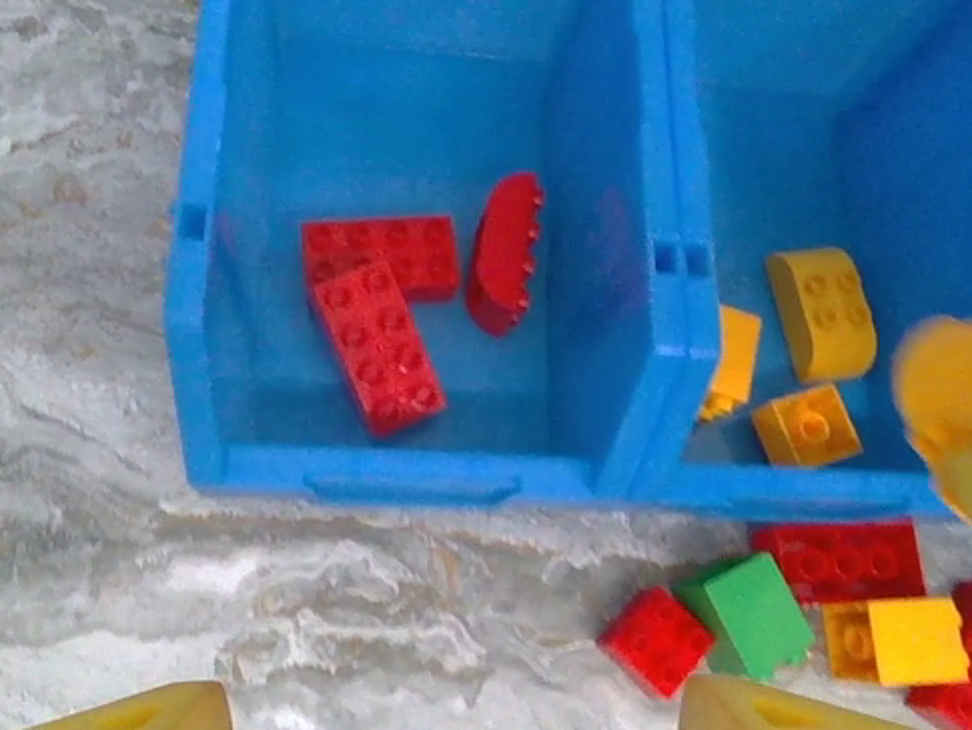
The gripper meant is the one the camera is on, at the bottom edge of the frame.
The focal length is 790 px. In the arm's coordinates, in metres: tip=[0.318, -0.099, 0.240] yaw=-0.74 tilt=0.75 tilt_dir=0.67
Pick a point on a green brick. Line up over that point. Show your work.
Green brick: at (740, 596)
Spot straight below the gripper: (368, 680)
Error right in the image ≈ 0.140 m
Error up in the image ≈ 0.030 m
Image right, in the arm's axes = (cos(yaw), sin(yaw)) = (cos(-0.74), sin(-0.74)) = (0.738, -0.674)
Image up, in the arm's axes = (-sin(yaw), cos(yaw)) = (0.674, 0.738)
Move = error right × image right + error up × image up = 0.140 × (0.738, -0.674) + 0.030 × (0.674, 0.738) = (0.124, -0.072) m
Goal = tip + move = (0.318, -0.099) + (0.124, -0.072) = (0.442, -0.171) m
Distance to move = √(0.124² + (-0.072)²) = 0.143 m
Lined up already (within 0.02 m)? 0.143 ≥ 0.02, so no
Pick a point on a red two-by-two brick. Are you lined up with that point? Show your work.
Red two-by-two brick: at (361, 305)
Spot straight below the gripper: (368, 680)
Error right in the image ≈ -0.008 m
Error up in the image ≈ 0.138 m
Image right, in the arm's axes = (cos(yaw), sin(yaw)) = (cos(-0.74), sin(-0.74)) = (0.738, -0.674)
Image up, in the arm's axes = (-sin(yaw), cos(yaw)) = (0.674, 0.738)
Move = error right × image right + error up × image up = -0.008 × (0.738, -0.674) + 0.138 × (0.674, 0.738) = (0.087, 0.107) m
Goal = tip + move = (0.318, -0.099) + (0.087, 0.107) = (0.405, 0.008) m
Distance to move = √(0.087² + 0.107²) = 0.138 m
Lined up (within 0.02 m)? 0.138 ≥ 0.02, so no
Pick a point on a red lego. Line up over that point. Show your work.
Red lego: at (504, 265)
Spot straight below the gripper: (368, 680)
Error right in the image ≈ 0.048 m
Error up in the image ≈ 0.161 m
Image right, in the arm's axes = (cos(yaw), sin(yaw)) = (cos(-0.74), sin(-0.74)) = (0.738, -0.674)
Image up, in the arm's axes = (-sin(yaw), cos(yaw)) = (0.674, 0.738)
Move = error right × image right + error up × image up = 0.048 × (0.738, -0.674) + 0.161 × (0.674, 0.738) = (0.144, 0.086) m
Goal = tip + move = (0.318, -0.099) + (0.144, 0.086) = (0.462, -0.013) m
Distance to move = √(0.144² + 0.086²) = 0.168 m
Lined up already (within 0.02 m)? 0.168 ≥ 0.02, so no
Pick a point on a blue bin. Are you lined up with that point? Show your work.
Blue bin: at (379, 79)
Spot straight below the gripper: (368, 680)
Error right in the image ≈ -0.002 m
Error up in the image ≈ 0.269 m
Image right, in the arm's axes = (cos(yaw), sin(yaw)) = (cos(-0.74), sin(-0.74)) = (0.738, -0.674)
Image up, in the arm's axes = (-sin(yaw), cos(yaw)) = (0.674, 0.738)
Move = error right × image right + error up × image up = -0.002 × (0.738, -0.674) + 0.269 × (0.674, 0.738) = (0.180, 0.200) m
Goal = tip + move = (0.318, -0.099) + (0.180, 0.200) = (0.498, 0.101) m
Distance to move = √(0.180² + 0.200²) = 0.269 m
Lined up (within 0.02 m)? 0.269 ≥ 0.02, so no
